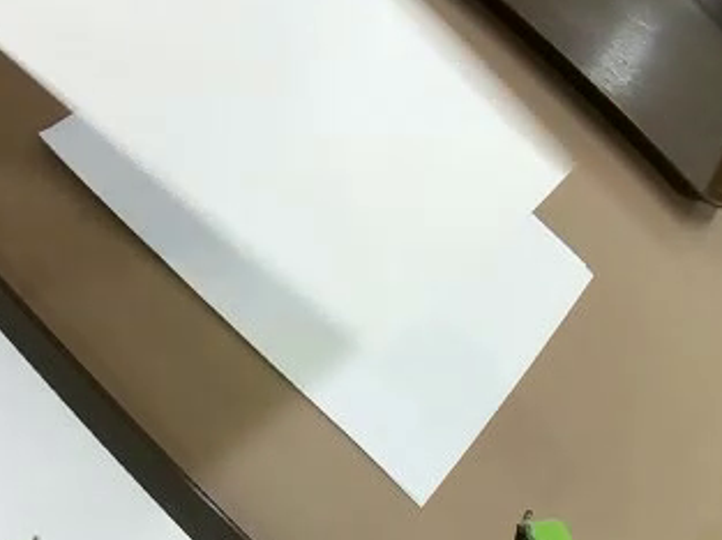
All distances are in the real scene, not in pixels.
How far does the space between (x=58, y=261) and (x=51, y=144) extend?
73mm

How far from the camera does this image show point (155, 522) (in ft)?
1.255

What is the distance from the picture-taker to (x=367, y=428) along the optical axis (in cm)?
45.3

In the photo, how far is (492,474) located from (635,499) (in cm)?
11.0

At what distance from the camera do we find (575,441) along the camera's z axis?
0.503 metres

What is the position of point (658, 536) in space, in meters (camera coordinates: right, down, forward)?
(0.197, 0.169, 0.500)

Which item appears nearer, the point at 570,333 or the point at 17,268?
the point at 17,268

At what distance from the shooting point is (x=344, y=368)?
18.19 inches

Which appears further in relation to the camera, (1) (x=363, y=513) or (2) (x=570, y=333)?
(2) (x=570, y=333)

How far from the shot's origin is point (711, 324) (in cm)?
59.3

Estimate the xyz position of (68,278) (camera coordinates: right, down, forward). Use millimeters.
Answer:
(-153, 4, 420)

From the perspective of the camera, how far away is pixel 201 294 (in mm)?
447

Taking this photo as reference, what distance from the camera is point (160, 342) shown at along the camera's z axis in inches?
16.79

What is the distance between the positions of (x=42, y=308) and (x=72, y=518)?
0.364 feet

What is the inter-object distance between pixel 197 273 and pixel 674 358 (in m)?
0.339

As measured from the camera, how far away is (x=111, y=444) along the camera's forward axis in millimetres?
385

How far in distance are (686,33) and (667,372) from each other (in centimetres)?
34.8

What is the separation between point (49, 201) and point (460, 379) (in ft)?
0.841

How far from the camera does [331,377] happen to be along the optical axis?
456mm

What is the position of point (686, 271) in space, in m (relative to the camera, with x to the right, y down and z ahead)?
(0.248, 0.000, 0.604)
